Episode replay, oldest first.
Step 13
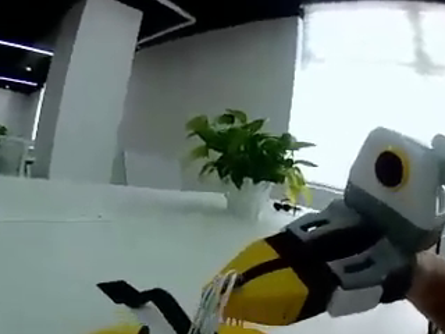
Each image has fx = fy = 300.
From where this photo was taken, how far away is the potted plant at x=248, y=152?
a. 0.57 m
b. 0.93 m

b. 0.93 m

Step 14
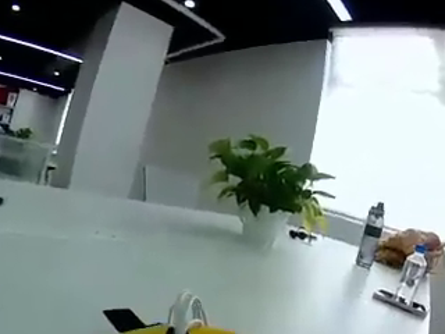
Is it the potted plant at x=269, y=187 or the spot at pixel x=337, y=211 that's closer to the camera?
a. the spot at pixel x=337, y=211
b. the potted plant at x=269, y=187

b. the potted plant at x=269, y=187

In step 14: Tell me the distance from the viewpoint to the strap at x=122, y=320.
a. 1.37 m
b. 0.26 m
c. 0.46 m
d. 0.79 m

b. 0.26 m

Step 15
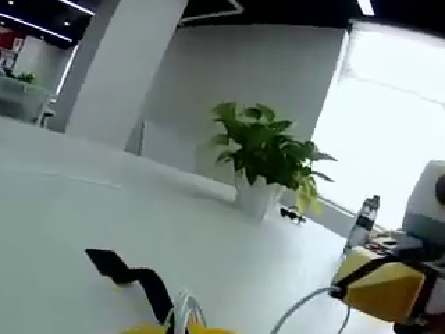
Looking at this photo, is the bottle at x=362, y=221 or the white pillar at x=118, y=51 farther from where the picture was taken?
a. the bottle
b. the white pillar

b. the white pillar

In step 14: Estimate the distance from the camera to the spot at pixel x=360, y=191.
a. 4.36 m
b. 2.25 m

b. 2.25 m

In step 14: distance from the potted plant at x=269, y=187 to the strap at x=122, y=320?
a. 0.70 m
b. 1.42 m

a. 0.70 m

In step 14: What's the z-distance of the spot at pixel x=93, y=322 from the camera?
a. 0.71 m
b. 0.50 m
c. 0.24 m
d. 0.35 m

c. 0.24 m

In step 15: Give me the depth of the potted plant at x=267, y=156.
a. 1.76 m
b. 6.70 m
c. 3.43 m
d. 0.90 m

d. 0.90 m

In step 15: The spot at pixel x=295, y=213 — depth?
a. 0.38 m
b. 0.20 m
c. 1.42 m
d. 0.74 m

c. 1.42 m

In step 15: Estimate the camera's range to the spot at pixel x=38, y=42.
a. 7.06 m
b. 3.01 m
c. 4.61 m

c. 4.61 m

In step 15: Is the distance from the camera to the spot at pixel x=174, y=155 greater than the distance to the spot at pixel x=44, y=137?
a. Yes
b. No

a. Yes

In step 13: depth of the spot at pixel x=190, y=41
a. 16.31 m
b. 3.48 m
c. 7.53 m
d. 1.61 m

b. 3.48 m

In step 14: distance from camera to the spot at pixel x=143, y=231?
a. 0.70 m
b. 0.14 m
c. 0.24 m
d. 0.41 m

a. 0.70 m

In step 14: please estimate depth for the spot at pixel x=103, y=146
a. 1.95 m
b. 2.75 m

b. 2.75 m

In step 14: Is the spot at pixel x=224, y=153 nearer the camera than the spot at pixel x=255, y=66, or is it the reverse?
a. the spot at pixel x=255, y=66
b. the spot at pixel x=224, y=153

b. the spot at pixel x=224, y=153

